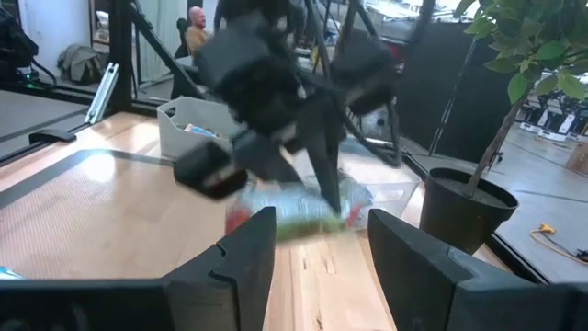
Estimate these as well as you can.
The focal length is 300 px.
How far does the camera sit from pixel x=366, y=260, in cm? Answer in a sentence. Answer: From the lens, pixel x=366, y=260 is about 37.7 cm away.
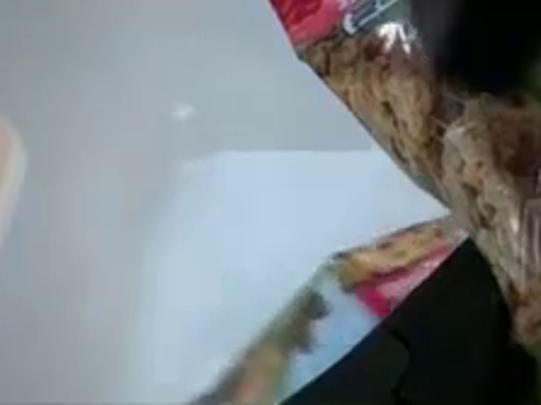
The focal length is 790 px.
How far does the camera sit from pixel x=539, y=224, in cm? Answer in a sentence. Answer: From the lens, pixel x=539, y=224 is about 7.8 cm away.
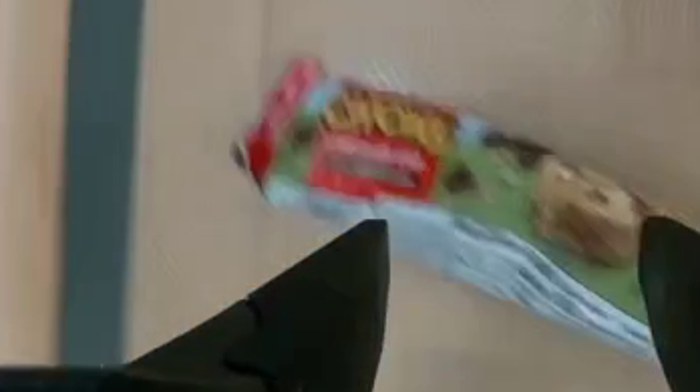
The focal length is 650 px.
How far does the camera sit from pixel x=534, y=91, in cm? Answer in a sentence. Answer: From the lens, pixel x=534, y=91 is about 16.4 cm away.
